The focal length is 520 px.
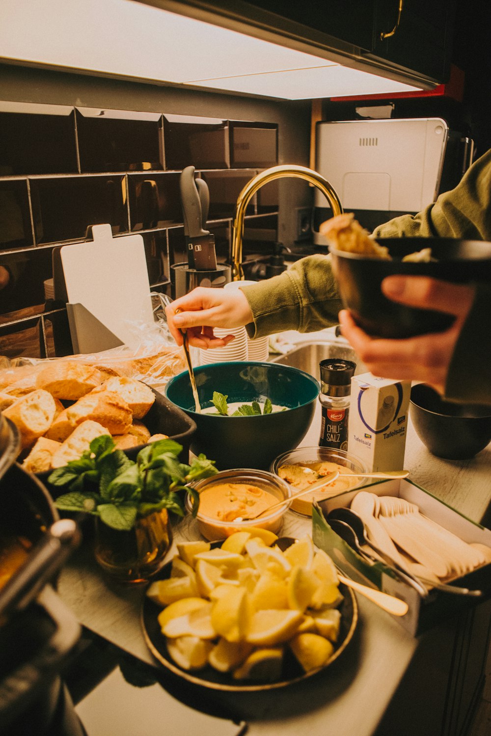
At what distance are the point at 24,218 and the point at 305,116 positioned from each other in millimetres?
1584

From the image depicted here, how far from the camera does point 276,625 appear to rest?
0.59m

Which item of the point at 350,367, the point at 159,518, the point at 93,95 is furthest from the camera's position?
the point at 93,95

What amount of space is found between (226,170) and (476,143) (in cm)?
169

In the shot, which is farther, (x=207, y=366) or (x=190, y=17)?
(x=207, y=366)

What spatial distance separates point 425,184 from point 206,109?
91 cm

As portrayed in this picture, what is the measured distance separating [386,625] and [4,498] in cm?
51

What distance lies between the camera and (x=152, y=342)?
4.75ft

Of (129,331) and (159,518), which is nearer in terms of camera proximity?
(159,518)

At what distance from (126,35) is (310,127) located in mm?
1675

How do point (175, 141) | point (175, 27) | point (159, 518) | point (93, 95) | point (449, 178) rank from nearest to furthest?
point (159, 518)
point (175, 27)
point (93, 95)
point (175, 141)
point (449, 178)

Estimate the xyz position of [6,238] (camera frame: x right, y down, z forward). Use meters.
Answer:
(-0.62, -0.34, 1.36)

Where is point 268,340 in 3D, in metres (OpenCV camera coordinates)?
(0.08, -0.09, 1.68)

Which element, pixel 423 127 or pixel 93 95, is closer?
pixel 93 95

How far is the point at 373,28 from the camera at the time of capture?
121cm

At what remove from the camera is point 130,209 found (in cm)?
168

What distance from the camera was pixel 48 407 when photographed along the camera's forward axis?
3.00 ft

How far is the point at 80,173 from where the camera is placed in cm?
150

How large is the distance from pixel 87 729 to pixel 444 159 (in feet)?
7.00

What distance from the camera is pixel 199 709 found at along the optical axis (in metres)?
0.58

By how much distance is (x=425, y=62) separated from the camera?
5.22ft

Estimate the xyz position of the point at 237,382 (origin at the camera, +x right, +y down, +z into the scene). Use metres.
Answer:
(-0.02, 0.04, 1.22)

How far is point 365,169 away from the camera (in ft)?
7.31
